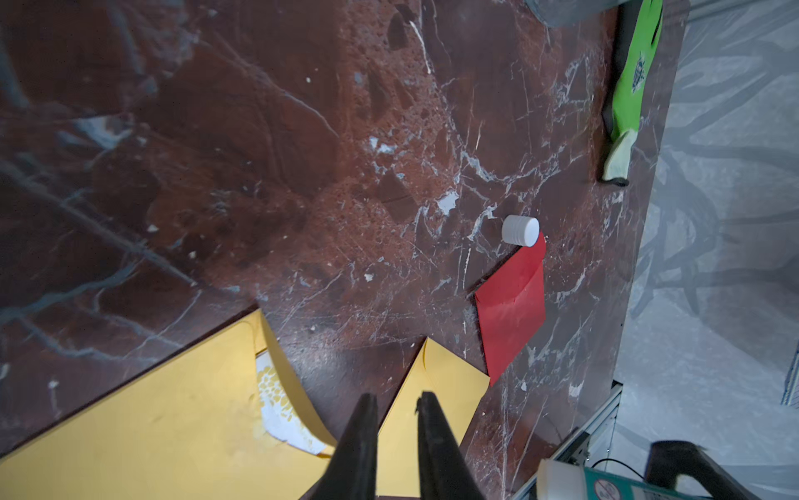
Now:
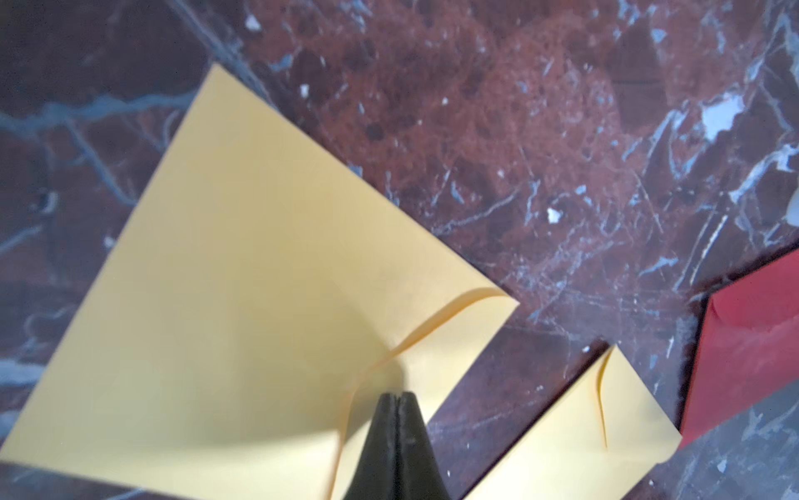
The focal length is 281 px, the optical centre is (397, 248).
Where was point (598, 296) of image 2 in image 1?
[410, 312]
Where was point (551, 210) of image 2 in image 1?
[366, 275]
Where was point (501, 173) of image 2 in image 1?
[329, 264]
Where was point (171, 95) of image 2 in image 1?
[99, 280]
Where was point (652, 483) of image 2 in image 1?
[484, 413]
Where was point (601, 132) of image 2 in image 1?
[383, 227]
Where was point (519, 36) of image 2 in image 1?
[322, 194]
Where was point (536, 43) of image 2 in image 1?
[333, 195]
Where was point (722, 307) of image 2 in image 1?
[482, 297]
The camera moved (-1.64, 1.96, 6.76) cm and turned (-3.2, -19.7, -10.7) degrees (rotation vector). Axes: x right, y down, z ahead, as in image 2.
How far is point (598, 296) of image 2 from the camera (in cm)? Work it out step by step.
In image 1: (410, 312)
Lens distortion: small
Without the rotation = (410, 312) rotated by (3.2, 19.7, 10.7) degrees = (499, 310)
Shift in x = 499 − 598 = -99 px
Pixels from centre = 499 − 397 = 102 px
Depth = (focal length × move right − pixels from centre × move ahead) ÷ shift = (281 × (-1.64) − 102 × 6.76) ÷ (-99) = (-460.84 − 689.52) ÷ (-99) = -1150.36 ÷ (-99) = 11.6 cm
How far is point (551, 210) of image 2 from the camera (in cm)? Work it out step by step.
In image 1: (366, 275)
Lens distortion: small
Without the rotation = (366, 275) rotated by (3.2, 19.7, 10.7) degrees = (460, 262)
Shift in x = 460 − 551 = -91 px
Pixels from centre = 460 − 397 = 63 px
Depth = (focal length × move right − pixels from centre × move ahead) ÷ shift = (281 × (-1.64) − 63 × 6.76) ÷ (-91) = (-460.84 − 425.88) ÷ (-91) = -886.72 ÷ (-91) = 9.7 cm
